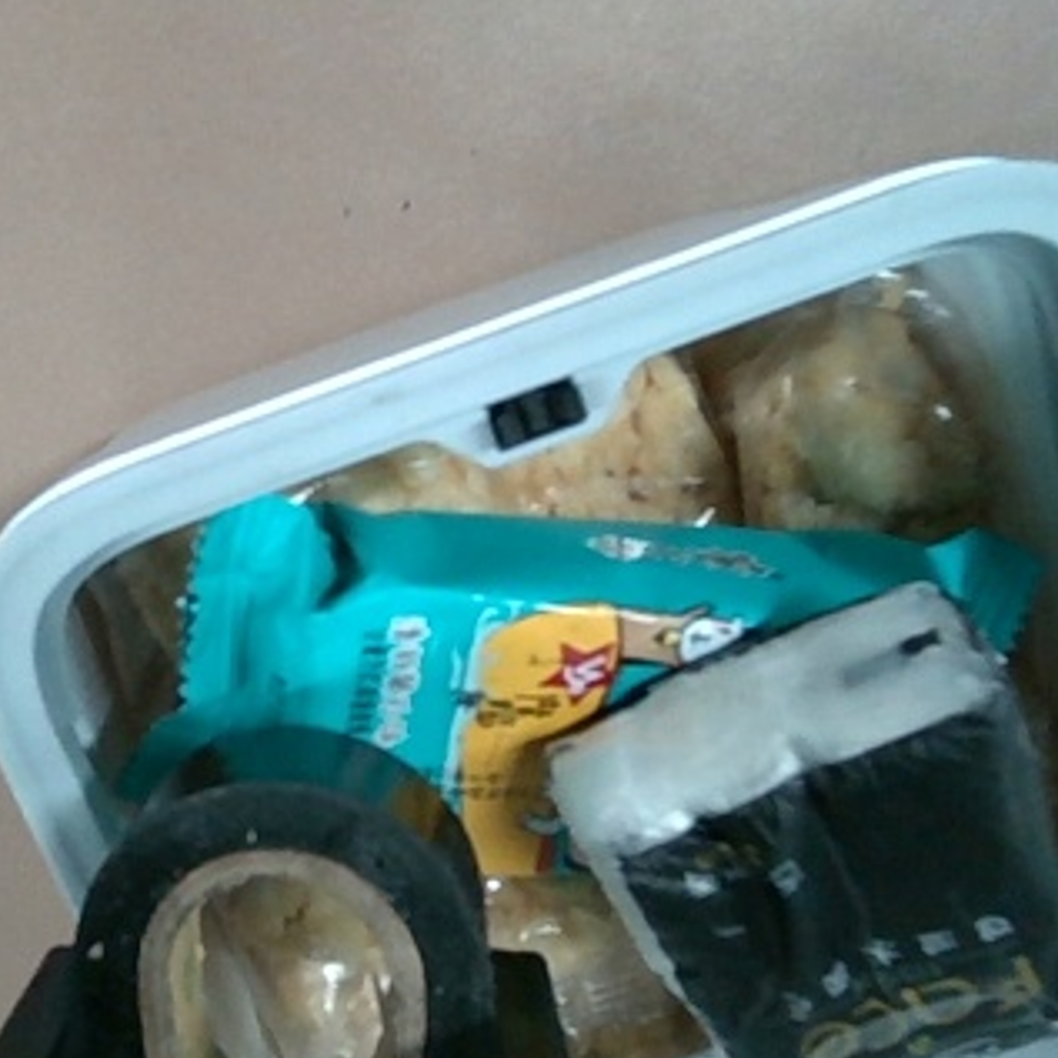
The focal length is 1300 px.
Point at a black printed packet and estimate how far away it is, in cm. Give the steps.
Pixel: (812, 816)
Opposite edges: (645, 944), (1043, 789)
Size in pixels = sqrt((1043 - 645)**2 + (944 - 789)**2) = 427 px
Physical size ~ 4.8 cm
Depth = focal length * physical size / size in pixels = 1300 * 4.8 / 427 = 14.6 cm
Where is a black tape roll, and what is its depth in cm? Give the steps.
Pixel: (308, 822)
Opposite edges: (87, 1015), (489, 980)
Size in pixels = sqrt((489 - 87)**2 + (1015 - 980)**2) = 404 px
Physical size ~ 4.4 cm
Depth = focal length * physical size / size in pixels = 1300 * 4.4 / 404 = 14.2 cm
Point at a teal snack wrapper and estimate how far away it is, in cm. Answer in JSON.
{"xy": [442, 639], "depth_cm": 15.8}
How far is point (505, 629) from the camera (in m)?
0.158
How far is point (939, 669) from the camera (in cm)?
14.4
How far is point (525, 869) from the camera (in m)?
0.168
